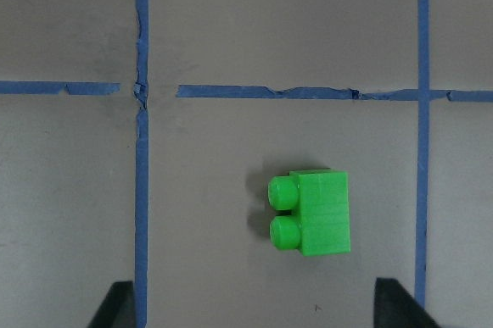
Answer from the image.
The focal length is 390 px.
Question: left or right of the gripper, the green block at [315, 194]?
Answer: right

Question: How much more must the gripper move forward for its fingers to be level with the green block at [315, 194]?
Answer: about 5.5 inches

